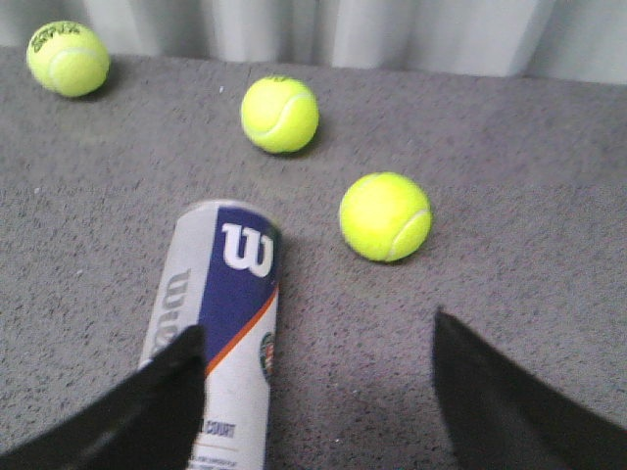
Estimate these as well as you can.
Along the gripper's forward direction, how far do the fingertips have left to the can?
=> The can: 14.6 cm.
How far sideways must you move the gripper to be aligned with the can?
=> 5.6 cm to the left, more or less.
